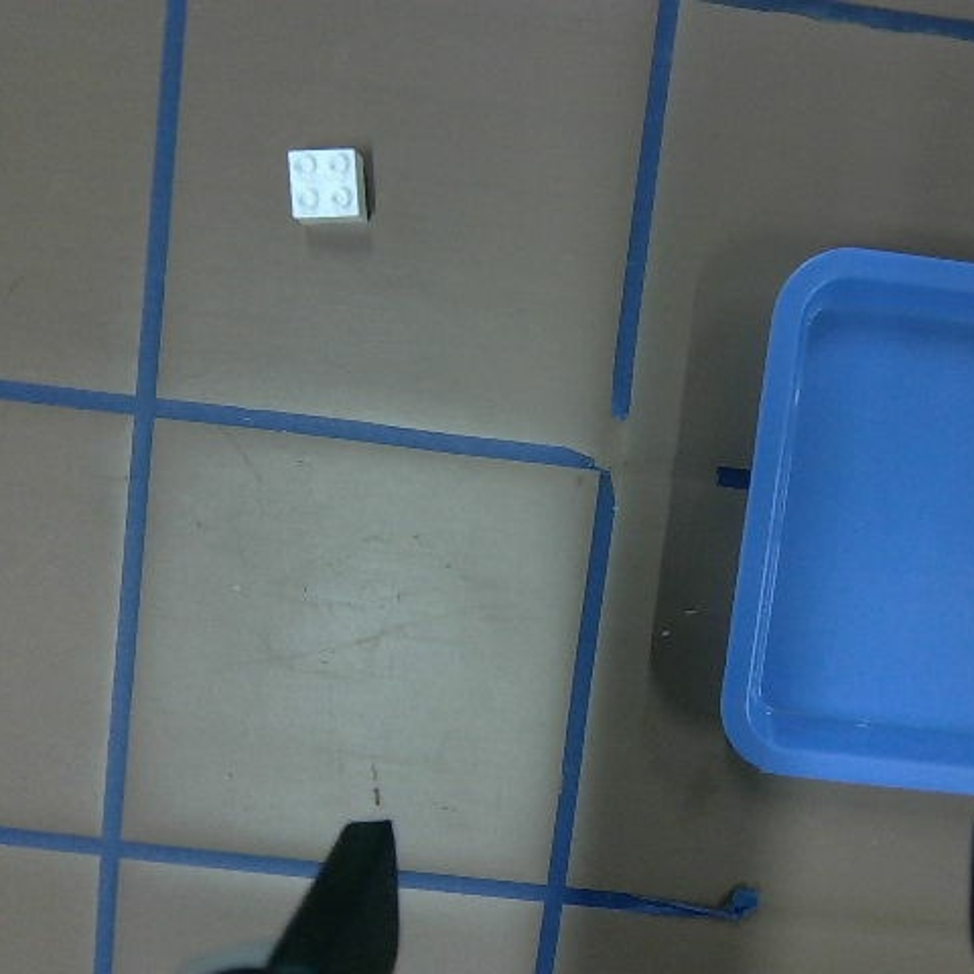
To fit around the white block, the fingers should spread 3.7 cm.
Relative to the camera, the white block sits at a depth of 46.4 cm.
